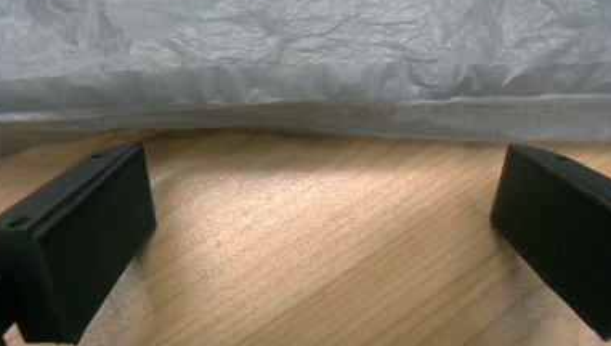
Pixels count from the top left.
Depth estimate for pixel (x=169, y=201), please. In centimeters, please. 9.6 centimeters.
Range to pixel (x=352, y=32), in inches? 3.6 inches.
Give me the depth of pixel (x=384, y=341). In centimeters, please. 8.5 centimeters.
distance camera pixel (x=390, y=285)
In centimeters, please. 9.0 centimeters.
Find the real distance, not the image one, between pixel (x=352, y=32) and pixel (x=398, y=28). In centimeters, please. 1.3 centimeters.
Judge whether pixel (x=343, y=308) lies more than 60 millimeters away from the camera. Yes.
